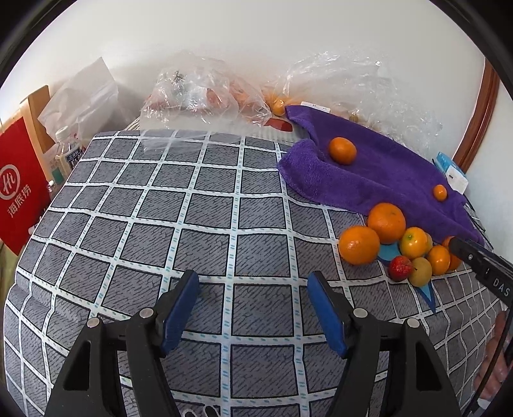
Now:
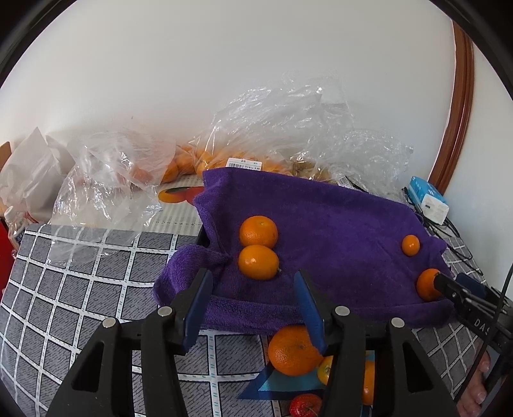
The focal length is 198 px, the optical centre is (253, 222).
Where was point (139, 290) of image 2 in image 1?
[255, 173]
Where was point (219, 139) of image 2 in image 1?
[292, 85]
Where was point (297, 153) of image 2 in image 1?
[353, 109]
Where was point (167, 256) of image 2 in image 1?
[275, 153]
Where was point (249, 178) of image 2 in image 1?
[323, 116]
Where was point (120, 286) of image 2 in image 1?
[234, 170]
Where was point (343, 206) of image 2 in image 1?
[389, 153]
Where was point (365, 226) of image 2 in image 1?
[406, 172]
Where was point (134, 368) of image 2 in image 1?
[264, 231]
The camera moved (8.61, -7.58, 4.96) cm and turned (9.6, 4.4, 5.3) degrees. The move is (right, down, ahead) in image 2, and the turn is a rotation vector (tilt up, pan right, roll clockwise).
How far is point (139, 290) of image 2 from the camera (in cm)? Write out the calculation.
Match in image 1: (255, 173)
Lens distortion: too large to triangulate
Depth by eye ≈ 14.8 cm
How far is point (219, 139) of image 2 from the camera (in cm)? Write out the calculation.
Match in image 1: (292, 85)
Lens distortion: too large to triangulate
Depth by eye ≈ 30.8 cm
